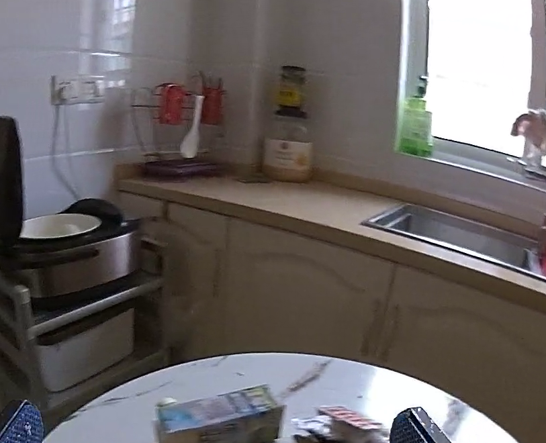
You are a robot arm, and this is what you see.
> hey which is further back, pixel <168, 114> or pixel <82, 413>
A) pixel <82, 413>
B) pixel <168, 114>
B) pixel <168, 114>
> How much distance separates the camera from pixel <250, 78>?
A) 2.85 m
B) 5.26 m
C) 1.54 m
C) 1.54 m
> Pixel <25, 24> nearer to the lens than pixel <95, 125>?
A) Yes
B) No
A) Yes
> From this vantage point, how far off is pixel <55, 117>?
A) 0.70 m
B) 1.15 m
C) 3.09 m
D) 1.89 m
B) 1.15 m
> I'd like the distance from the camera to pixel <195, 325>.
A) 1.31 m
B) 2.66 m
A) 1.31 m
